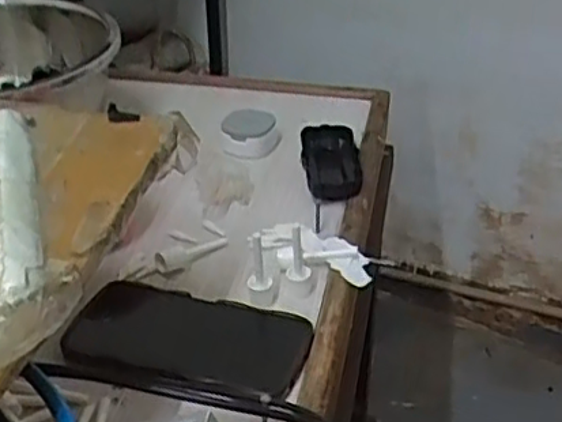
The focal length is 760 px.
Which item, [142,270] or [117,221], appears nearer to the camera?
[117,221]

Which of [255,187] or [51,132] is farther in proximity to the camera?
[255,187]

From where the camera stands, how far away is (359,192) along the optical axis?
28.40 inches

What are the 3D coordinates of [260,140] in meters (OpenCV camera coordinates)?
(-0.021, -0.073, 0.793)

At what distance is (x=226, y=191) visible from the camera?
724mm

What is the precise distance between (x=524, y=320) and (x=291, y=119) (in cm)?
102.1

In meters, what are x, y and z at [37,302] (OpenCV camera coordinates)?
(-0.113, 0.043, 0.361)

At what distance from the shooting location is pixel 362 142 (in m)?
0.822

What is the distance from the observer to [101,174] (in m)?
0.459

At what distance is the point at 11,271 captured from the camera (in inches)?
14.55

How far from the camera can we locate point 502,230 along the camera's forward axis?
1600 mm

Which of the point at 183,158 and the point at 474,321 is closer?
the point at 183,158

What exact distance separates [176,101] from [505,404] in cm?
89.1

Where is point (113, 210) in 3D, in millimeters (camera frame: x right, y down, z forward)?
(-93, 0, 433)

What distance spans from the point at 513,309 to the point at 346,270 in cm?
115.3

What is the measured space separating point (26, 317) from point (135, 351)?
339mm

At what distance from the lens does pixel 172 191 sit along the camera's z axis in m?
0.716

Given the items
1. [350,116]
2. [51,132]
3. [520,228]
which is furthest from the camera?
[520,228]

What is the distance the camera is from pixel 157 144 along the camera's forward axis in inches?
18.90

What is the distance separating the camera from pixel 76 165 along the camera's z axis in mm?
464

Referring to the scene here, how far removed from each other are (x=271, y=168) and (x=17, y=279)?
1.357 feet

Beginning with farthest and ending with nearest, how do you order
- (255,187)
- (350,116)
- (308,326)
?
(350,116)
(255,187)
(308,326)

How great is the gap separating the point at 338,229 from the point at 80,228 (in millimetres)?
307
